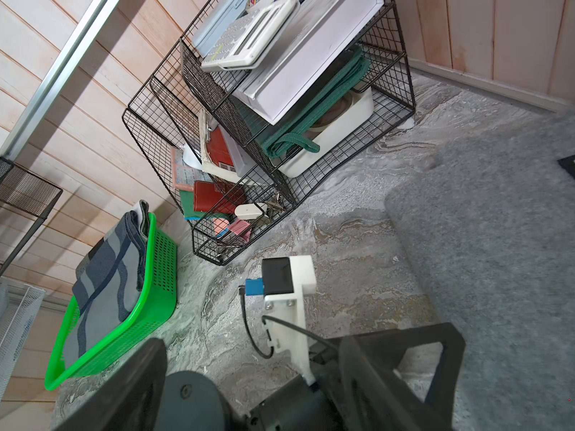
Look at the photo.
Q: If you measured from the camera, would the spot at (23, 315) or the spot at (456, 214) be closer? Reply in plain English.
A: Depth-wise, of the spot at (23, 315) and the spot at (456, 214), the nearer is the spot at (456, 214).
Q: Looking at this photo, what's the depth of the spot at (266, 241), in cm? Reply in plain English.
A: The depth of the spot at (266, 241) is 43.3 centimetres.
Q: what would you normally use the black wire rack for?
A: it's normally used for storing and organizing household things.
Q: Can you see whether the spot at (461, 200) or the green basket seen at (156, 283) is farther from the camera? Reply in plain English.
A: When the spot at (461, 200) and the green basket seen at (156, 283) are compared by camera distance, the farther is the green basket seen at (156, 283).
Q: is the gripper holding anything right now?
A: no, the gripper doesn't seem to be holding anything.
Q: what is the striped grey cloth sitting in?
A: the striped grey cloth is in a bright green plastic basket.
